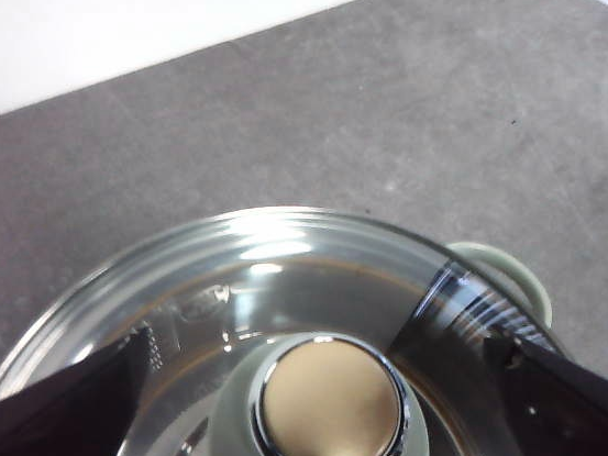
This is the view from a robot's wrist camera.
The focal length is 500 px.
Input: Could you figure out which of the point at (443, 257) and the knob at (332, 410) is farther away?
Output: The more distant is the point at (443, 257).
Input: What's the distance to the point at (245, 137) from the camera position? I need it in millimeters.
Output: About 487 mm.
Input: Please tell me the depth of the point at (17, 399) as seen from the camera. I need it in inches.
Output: It's roughly 3.6 in from the lens.
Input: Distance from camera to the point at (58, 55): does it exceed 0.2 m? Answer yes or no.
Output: yes
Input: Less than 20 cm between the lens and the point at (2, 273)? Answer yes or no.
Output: no
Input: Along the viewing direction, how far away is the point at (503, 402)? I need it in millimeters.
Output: The point at (503, 402) sits about 120 mm away.
